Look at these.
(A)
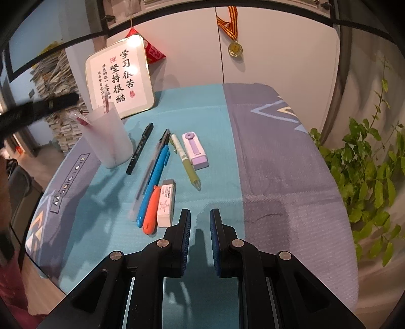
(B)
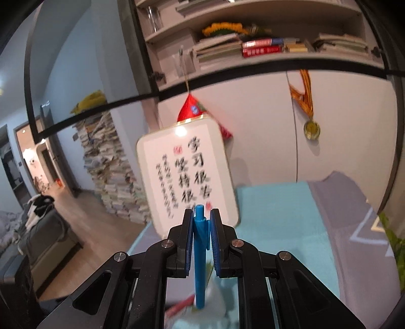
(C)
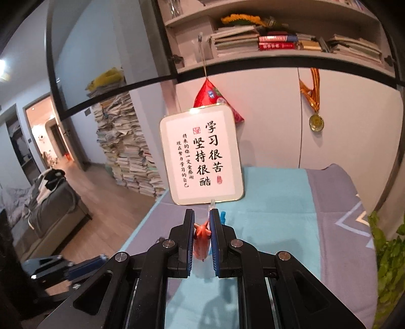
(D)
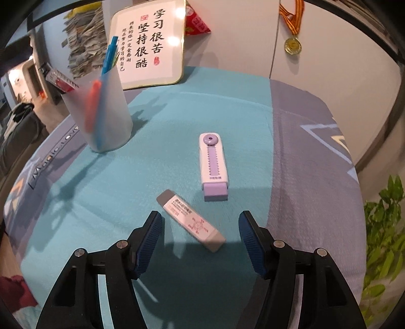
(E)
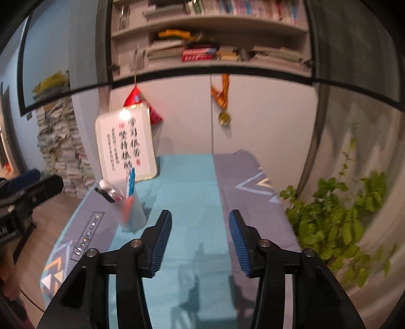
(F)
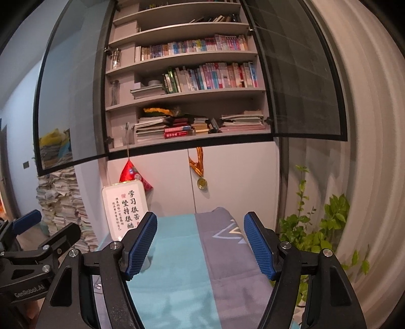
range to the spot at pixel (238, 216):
37.3 inches.
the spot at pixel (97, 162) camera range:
30.7 inches.
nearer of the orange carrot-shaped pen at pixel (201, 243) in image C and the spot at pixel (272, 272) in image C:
The spot at pixel (272, 272) in image C.
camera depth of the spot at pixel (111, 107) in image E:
26.6 inches.
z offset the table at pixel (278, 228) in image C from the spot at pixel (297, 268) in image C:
9.1 inches.
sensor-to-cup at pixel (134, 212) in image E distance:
11.7 inches.
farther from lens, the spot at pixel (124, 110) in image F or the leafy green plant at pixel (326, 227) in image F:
The spot at pixel (124, 110) in image F.
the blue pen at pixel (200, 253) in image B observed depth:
4.5 inches.
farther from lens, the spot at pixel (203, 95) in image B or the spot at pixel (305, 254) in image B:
The spot at pixel (203, 95) in image B.
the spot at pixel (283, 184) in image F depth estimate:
36.0 inches.
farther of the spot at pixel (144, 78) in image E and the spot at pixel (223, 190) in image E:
The spot at pixel (144, 78) in image E.
